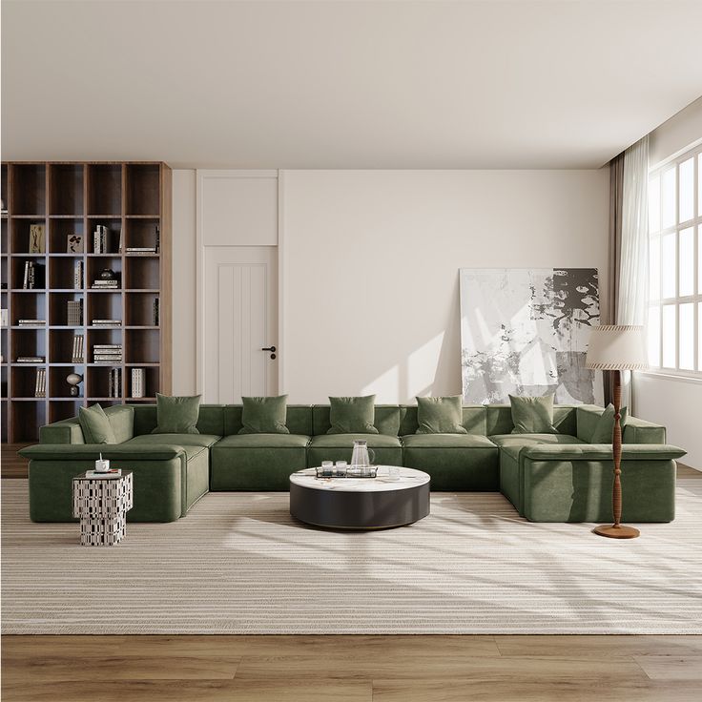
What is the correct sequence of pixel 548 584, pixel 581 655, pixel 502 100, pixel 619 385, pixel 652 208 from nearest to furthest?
pixel 581 655 < pixel 548 584 < pixel 619 385 < pixel 502 100 < pixel 652 208

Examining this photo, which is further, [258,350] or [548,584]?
[258,350]

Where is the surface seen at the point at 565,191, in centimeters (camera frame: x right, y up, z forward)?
(274, 204, 920)

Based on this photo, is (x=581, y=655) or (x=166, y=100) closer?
(x=581, y=655)

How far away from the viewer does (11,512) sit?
540cm

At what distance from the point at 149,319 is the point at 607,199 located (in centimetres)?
606

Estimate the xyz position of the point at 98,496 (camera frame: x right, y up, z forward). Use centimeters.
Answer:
(-160, -93, 457)

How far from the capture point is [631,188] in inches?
331

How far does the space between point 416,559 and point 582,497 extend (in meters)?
1.51

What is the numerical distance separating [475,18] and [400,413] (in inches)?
142

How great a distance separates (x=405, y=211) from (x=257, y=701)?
733 cm

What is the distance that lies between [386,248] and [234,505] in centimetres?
456

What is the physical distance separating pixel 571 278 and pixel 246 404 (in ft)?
15.3

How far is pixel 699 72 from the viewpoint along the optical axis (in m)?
5.75

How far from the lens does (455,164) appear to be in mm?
8844

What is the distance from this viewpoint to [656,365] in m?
8.16

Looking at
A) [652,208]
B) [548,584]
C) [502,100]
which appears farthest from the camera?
[652,208]

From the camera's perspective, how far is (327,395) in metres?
9.12

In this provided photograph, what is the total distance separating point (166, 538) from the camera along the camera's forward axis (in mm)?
4723

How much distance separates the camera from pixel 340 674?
2.81 meters

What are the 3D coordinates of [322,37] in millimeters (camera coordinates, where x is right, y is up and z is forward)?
(-200, 2228, 5109)

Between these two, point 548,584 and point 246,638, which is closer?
point 246,638

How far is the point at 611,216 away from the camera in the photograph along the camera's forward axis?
898 cm
